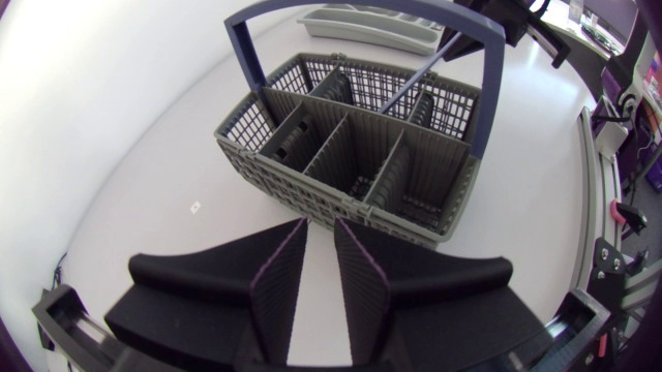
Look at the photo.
nearer item, the point at <491, 105> vs the point at <151, 171>: The point at <491, 105>
more remote of the point at <465, 62> and the point at <342, 184>: The point at <465, 62>
d(the point at <342, 184>, the point at <465, 62>): 38.0 cm
distance from camera to the point at <150, 198>: 35.6 cm
nearer the camera, the point at <311, 357> or the point at <175, 231>: The point at <311, 357>
